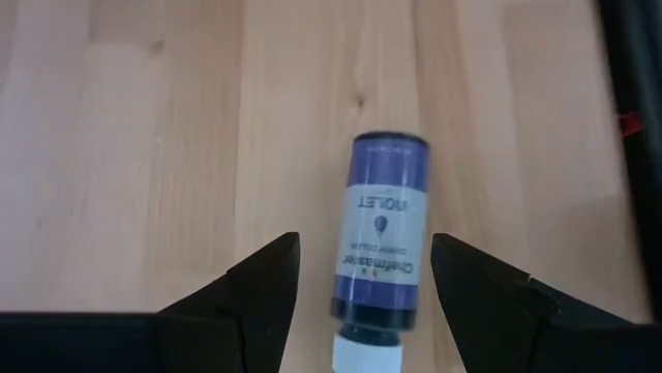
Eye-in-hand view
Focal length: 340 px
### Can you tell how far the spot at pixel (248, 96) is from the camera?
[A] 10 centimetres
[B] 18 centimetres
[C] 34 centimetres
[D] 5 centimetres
B

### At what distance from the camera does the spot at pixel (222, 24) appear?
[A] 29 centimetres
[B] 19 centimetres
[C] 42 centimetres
B

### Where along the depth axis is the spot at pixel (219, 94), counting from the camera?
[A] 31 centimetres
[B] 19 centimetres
B

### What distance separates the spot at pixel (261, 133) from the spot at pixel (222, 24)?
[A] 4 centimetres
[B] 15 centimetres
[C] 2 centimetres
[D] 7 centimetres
D

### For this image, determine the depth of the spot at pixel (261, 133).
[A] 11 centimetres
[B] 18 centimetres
B

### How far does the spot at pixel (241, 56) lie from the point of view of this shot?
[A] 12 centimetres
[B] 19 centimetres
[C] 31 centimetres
B

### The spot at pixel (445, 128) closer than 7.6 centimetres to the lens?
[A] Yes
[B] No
B

